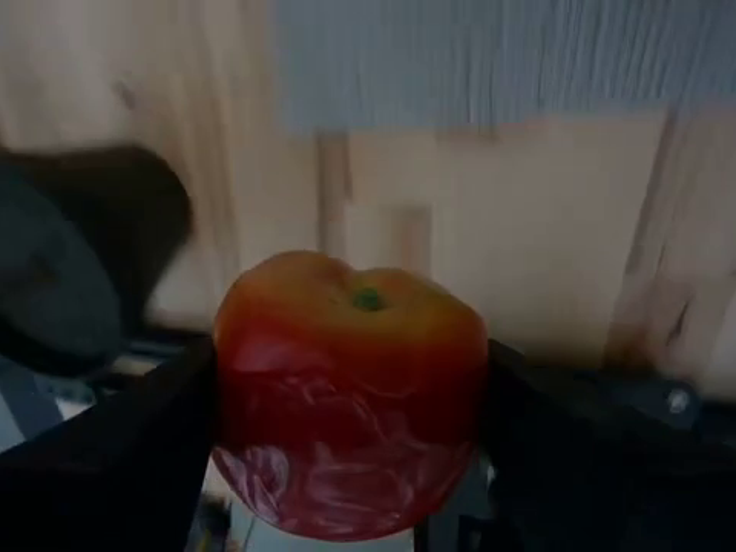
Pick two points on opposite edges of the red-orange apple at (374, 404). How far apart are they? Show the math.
Real size ~ 4.9 cm
Edge pixels: (218, 378), (476, 422)
Size in the image = sqrt((476 - 218)**2 + (422 - 378)**2) = 262 px
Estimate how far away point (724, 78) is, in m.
0.188
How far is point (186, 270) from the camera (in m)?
0.316
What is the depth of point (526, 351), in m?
0.274
